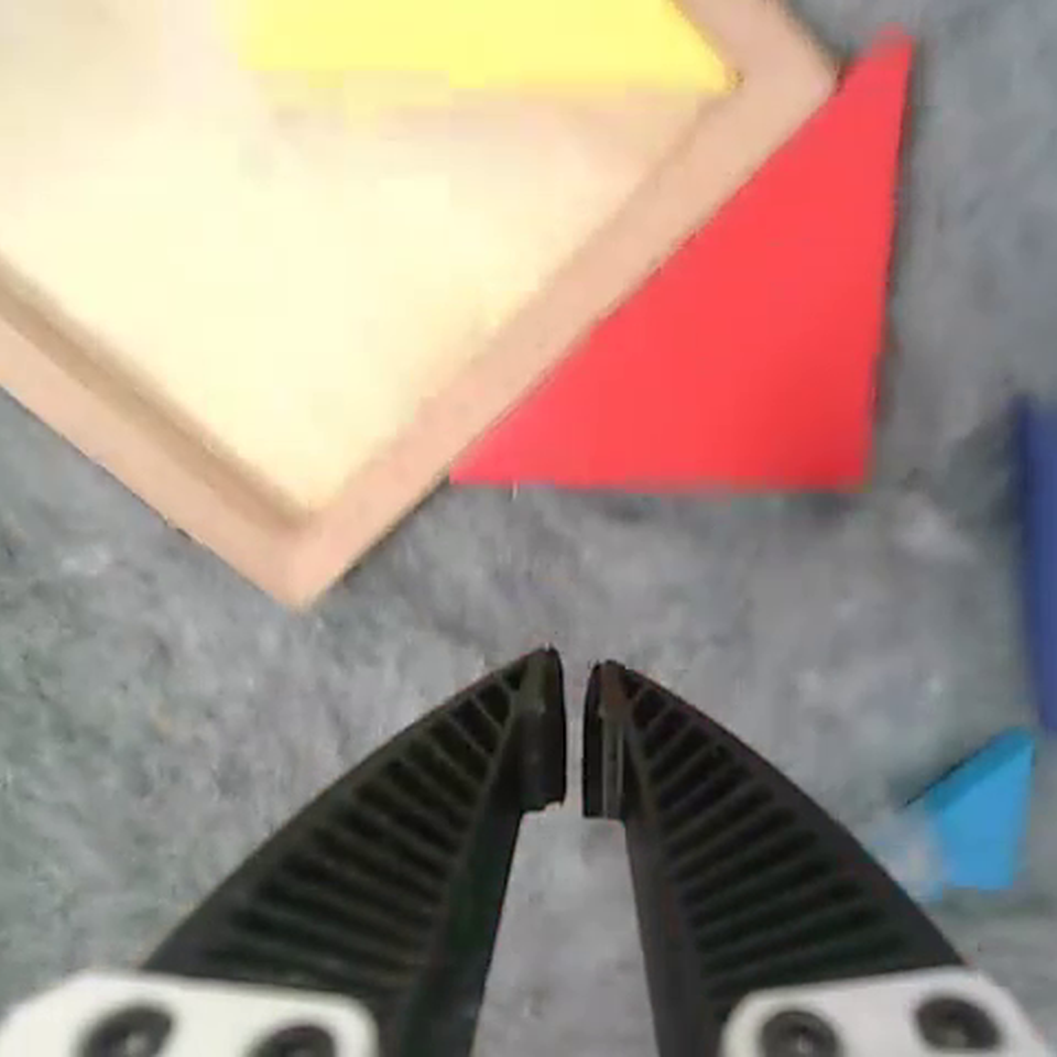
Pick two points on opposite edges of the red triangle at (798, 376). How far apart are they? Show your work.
Real size ≈ 4.5 cm
Edge pixels: (676, 255), (868, 446)
Apparent size = √((868 − 676)² + (446 − 255)²) = 271 px
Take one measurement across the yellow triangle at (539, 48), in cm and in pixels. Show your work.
Real size ≈ 7.0 cm
Edge pixels: (243, 48), (712, 48)
Apparent size = 712 − 243 = 469 px
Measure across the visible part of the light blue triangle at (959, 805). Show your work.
Real size ≈ 2.0 cm
Edge pixels: (919, 801), (1026, 813)
Apparent size = √((1026 − 919)² + (813 − 801)²) = 108 px
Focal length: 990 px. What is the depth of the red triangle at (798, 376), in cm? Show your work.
Depth = focal length × real size ÷ apparent size = 990 × 4.5 ÷ 271 = 16.4 cm
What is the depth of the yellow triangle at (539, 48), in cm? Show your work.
Depth = focal length × real size ÷ apparent size = 990 × 7.0 ÷ 469 = 14.8 cm
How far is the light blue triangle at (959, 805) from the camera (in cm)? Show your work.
Depth = focal length × real size ÷ apparent size = 990 × 2.0 ÷ 108 = 18.3 cm
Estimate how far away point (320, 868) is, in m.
0.09
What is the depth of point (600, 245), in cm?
15.6
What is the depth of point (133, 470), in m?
0.17
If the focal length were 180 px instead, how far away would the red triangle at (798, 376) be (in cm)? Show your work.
Depth = focal length × real size ÷ apparent size = 180 × 4.5 ÷ 271 = 3.0 cm
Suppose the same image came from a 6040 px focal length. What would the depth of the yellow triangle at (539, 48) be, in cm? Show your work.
Depth = focal length × real size ÷ apparent size = 6040 × 7.0 ÷ 469 = 90.1 cm
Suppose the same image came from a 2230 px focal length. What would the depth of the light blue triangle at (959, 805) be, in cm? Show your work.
Depth = focal length × real size ÷ apparent size = 2230 × 2.0 ÷ 108 = 41.3 cm
